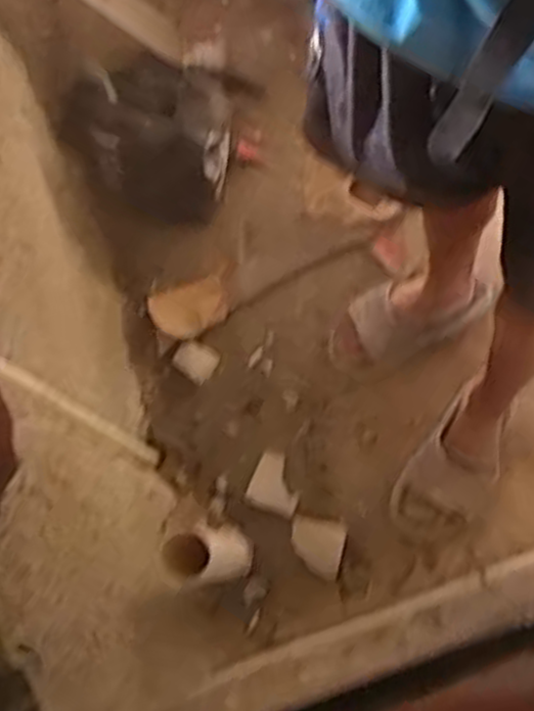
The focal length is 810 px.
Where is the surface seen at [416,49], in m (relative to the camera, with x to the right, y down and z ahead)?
(0.096, -0.196, 0.505)

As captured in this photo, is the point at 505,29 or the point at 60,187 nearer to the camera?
the point at 505,29

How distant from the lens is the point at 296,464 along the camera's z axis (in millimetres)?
1283

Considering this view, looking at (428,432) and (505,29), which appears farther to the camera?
(428,432)

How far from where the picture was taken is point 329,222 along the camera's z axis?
1.357m

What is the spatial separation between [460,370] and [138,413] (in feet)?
1.666

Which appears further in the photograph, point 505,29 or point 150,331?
point 150,331

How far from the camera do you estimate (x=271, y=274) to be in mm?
1355

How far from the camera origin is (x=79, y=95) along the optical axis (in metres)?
1.397

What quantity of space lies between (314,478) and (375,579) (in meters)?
0.172

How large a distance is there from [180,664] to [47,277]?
0.602 m

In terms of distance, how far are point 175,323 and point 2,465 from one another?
0.883m

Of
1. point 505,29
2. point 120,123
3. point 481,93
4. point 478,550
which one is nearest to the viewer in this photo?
point 505,29

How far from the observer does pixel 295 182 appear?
1.422 metres

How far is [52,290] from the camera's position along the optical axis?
1.286 meters

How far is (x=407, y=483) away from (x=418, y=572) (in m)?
0.127

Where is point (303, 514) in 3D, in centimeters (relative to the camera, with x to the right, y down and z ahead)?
(5.6, 23.9, 125.9)

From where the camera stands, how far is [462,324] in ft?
4.248

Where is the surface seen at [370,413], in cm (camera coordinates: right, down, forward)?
(16.4, 9.0, 129.0)

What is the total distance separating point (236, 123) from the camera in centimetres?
137.7

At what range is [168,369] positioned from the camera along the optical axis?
4.311ft

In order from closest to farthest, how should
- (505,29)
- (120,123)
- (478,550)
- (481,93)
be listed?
(505,29)
(481,93)
(478,550)
(120,123)

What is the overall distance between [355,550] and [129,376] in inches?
17.17
